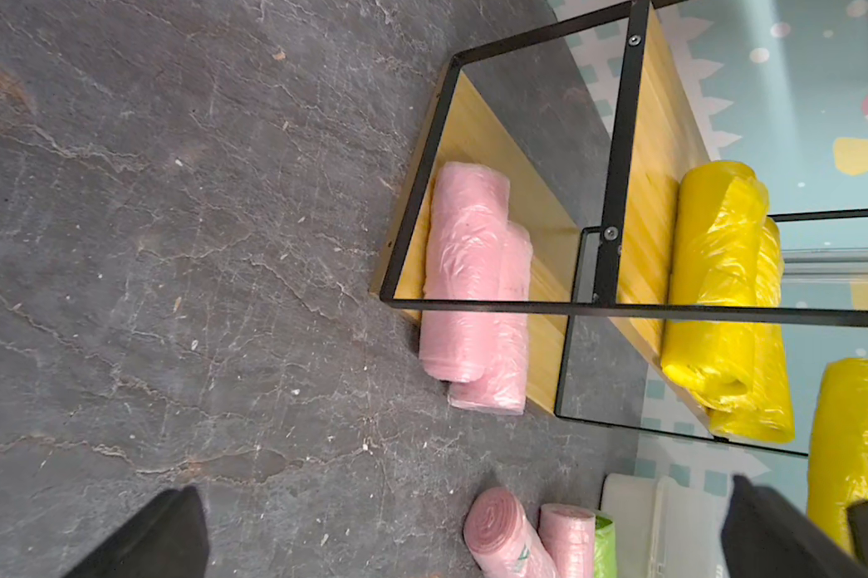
Operator: Could you tell me how far to the left or right the yellow roll at (x=861, y=413) is from the fingers?
Robot: Right: 0.278 m.
Operator: side-to-side offset of the crinkly pale pink roll at (x=474, y=188) from fingertips
Robot: Right: 0.014 m.
Operator: Along the approach direction, how far is the yellow roll at (x=861, y=413) past the fingertips?
Robot: Roughly 0.219 m.
Operator: How far from the camera would you say the crinkly pale pink roll at (x=474, y=188) is?
Robot: Roughly 0.406 m.
